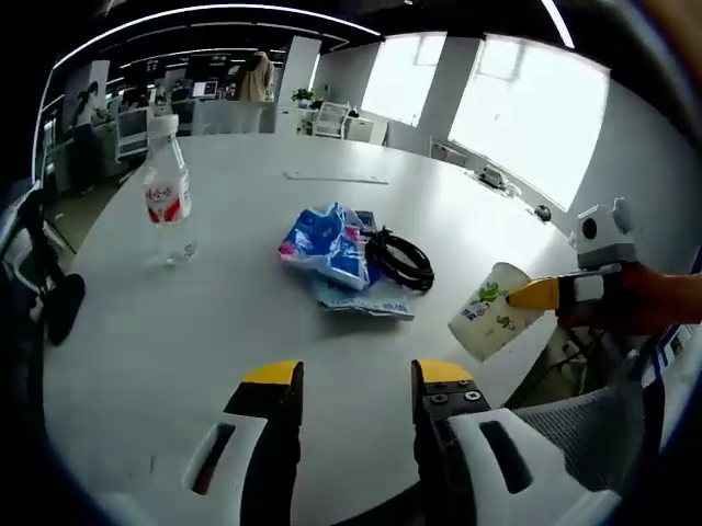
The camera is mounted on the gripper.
What is the depth value of the surface at (x=400, y=345) in m?
0.230

Tell me the distance from the viewpoint to the surface at (x=359, y=71). Use m.
3.539

The surface at (x=538, y=358) nearer to the lens than the surface at (x=317, y=155)?
yep

I'd like the distance from the camera to the surface at (x=374, y=113). Use m.
3.486

Please report the distance between the lens and the surface at (x=362, y=113). Use m.
3.707

